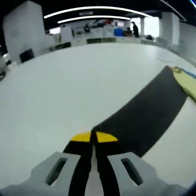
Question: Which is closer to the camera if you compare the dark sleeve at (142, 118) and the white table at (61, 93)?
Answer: Looks like the dark sleeve.

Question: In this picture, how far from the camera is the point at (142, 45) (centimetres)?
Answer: Close to 74.2 cm.

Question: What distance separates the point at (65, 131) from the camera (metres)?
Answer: Around 0.134 m.

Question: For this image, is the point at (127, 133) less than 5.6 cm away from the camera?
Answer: No

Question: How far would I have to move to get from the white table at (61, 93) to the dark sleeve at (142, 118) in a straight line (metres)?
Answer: Approximately 0.193 m.

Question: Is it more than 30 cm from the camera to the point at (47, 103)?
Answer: No

